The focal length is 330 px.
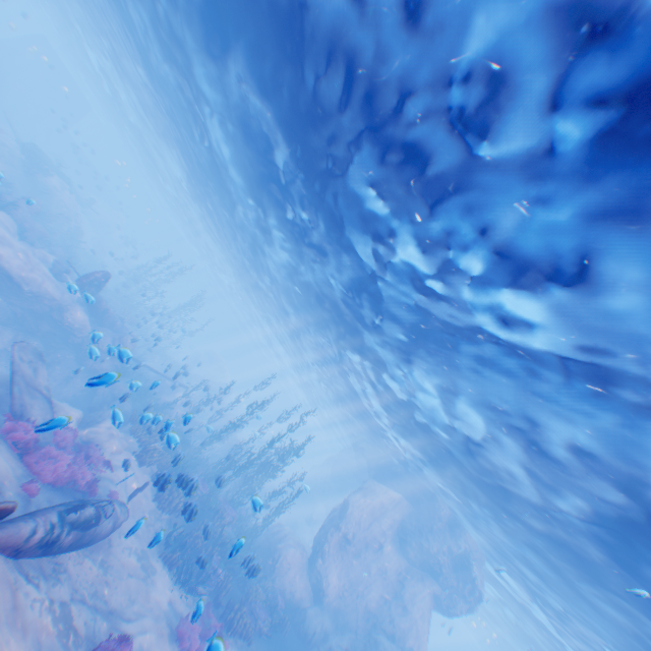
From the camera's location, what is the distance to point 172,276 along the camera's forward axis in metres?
37.5

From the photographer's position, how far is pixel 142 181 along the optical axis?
68.3 metres

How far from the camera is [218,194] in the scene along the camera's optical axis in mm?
25391

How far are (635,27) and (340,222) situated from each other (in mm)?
9309

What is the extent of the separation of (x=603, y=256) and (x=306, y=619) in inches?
835

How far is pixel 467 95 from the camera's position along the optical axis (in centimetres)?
627

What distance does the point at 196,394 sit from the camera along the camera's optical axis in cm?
3170

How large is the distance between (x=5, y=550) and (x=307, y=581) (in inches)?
710

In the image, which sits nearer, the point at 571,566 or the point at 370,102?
the point at 370,102

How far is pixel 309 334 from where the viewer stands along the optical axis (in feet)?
89.5

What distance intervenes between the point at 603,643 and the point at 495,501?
313 inches

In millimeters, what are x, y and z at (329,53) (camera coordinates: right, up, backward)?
(92, 7040, -8422)

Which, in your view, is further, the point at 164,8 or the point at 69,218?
the point at 69,218

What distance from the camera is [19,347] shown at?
1120 cm

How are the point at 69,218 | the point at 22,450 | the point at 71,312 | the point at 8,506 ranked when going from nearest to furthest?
1. the point at 8,506
2. the point at 22,450
3. the point at 71,312
4. the point at 69,218

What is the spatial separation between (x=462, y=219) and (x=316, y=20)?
20.2 ft

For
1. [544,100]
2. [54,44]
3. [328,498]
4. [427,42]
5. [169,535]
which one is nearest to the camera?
[544,100]

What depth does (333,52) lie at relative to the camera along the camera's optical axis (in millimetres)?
8297

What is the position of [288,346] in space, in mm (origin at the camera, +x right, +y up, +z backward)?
(-4491, -2522, -39375)

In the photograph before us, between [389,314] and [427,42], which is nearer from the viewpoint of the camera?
[427,42]

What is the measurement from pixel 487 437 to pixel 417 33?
13207 mm

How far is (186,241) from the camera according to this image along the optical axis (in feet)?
217

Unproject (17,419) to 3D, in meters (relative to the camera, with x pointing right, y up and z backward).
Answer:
(-9.00, -2.75, -9.52)
